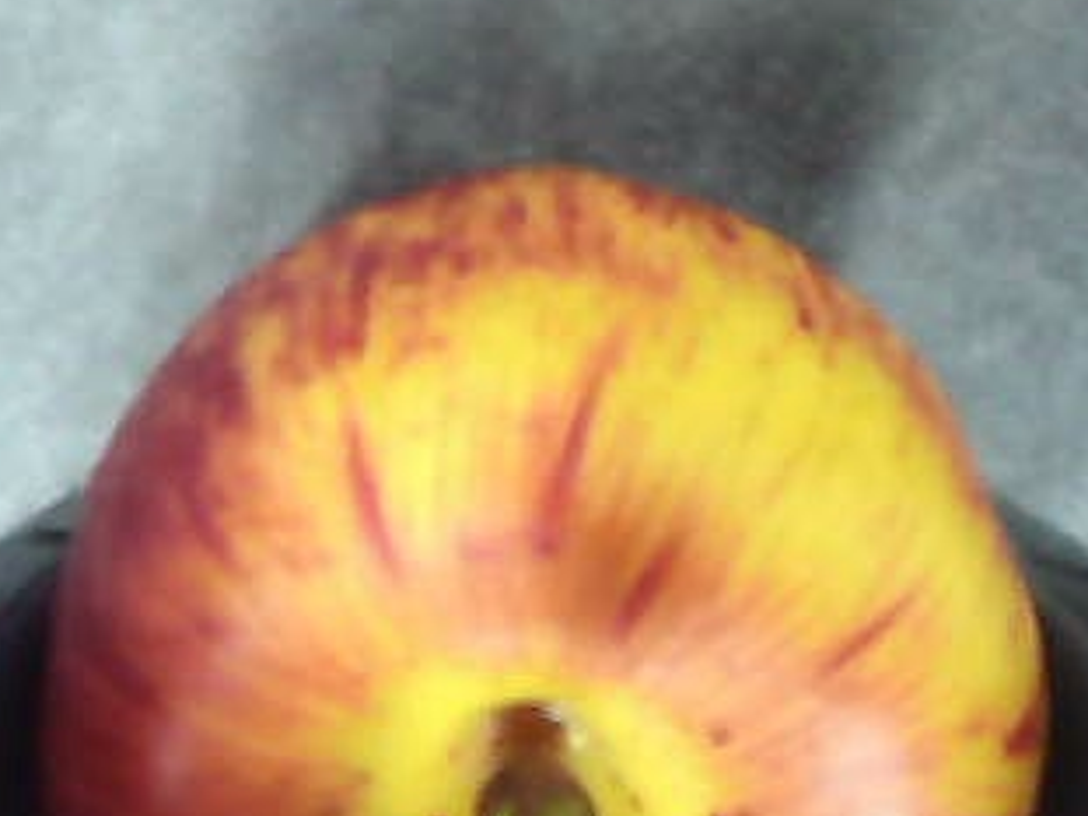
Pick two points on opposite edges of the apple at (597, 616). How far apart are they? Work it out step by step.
Real size ~ 6.0 cm
Opposite edges: (57, 616), (1033, 616)
Size in the image = 1033 - 57 = 976 px
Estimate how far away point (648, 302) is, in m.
0.09
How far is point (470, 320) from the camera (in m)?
0.09
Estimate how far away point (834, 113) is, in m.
0.15
